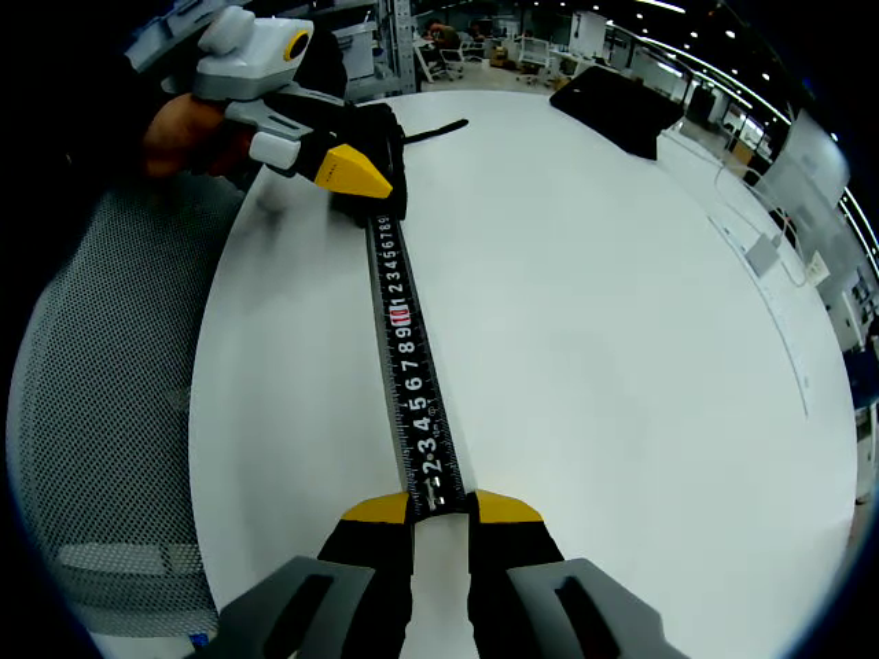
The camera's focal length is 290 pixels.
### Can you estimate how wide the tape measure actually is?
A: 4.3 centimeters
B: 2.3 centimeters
B

